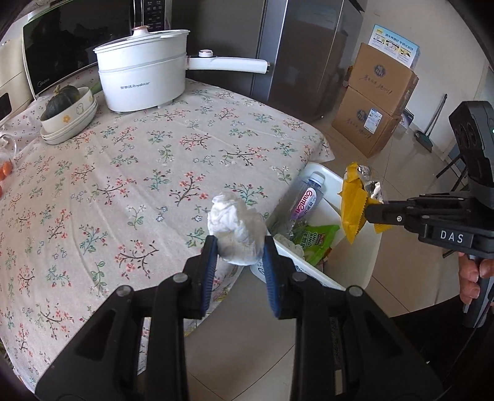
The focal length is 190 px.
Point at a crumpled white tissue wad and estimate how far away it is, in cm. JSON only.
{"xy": [236, 230], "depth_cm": 10.7}
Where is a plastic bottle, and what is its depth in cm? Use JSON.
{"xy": [306, 200], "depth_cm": 36.8}
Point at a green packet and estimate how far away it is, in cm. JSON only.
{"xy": [315, 239], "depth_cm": 38.9}
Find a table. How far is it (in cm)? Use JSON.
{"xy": [123, 173], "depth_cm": 25.5}
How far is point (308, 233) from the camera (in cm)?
41.5
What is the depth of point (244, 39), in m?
0.439
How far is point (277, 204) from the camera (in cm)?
26.1
